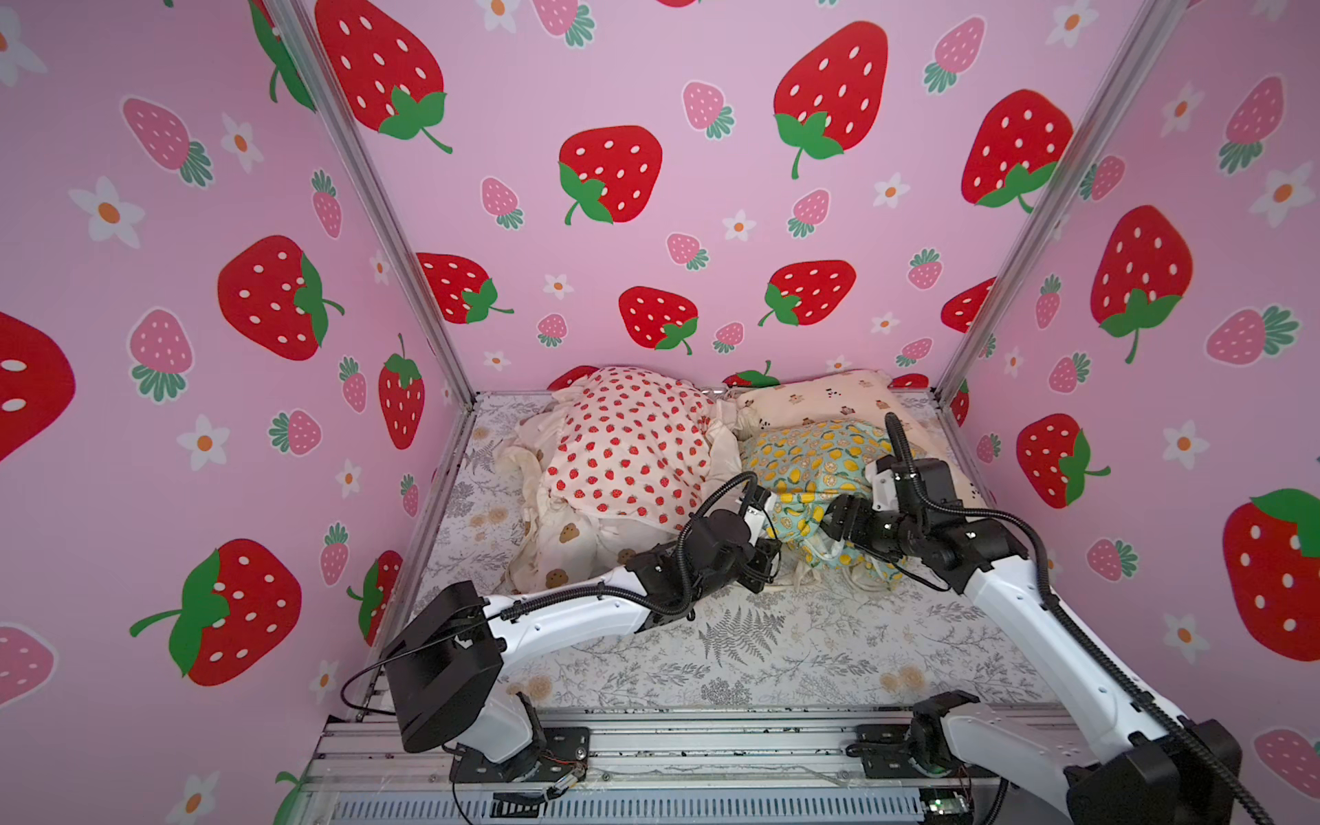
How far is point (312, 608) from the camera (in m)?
0.73
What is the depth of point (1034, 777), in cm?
51.5
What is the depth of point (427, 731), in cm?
42.4
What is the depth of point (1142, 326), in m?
0.73
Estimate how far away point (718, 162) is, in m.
0.87
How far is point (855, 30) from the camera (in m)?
0.73
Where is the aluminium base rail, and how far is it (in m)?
(645, 768), 0.750 m
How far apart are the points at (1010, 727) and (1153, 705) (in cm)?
19.6
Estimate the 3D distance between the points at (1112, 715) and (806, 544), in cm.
41.0
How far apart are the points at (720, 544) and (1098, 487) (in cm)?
67.0
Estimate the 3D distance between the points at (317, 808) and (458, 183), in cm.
100.8
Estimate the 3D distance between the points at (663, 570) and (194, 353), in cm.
59.2
